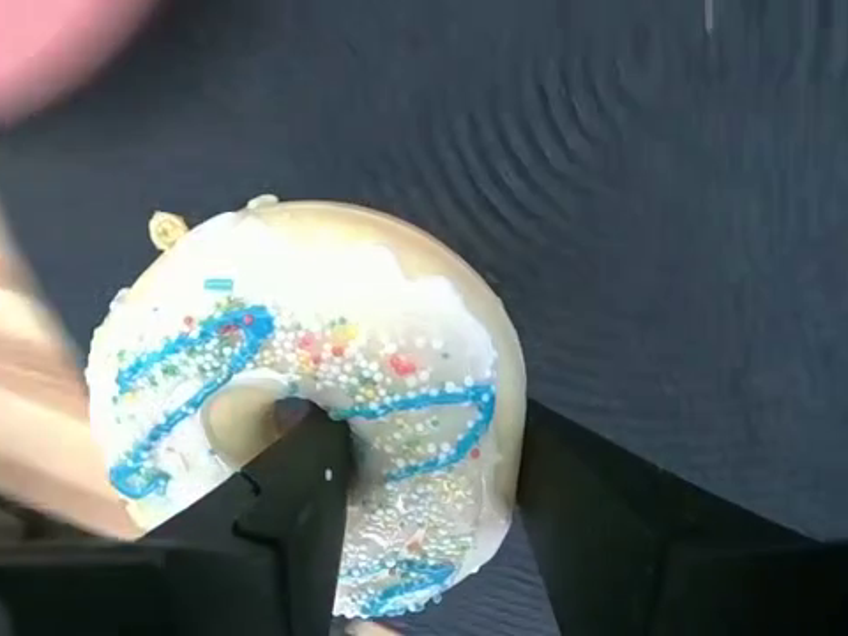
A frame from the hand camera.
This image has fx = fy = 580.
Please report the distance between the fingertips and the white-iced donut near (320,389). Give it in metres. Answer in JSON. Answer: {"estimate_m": 0.03}
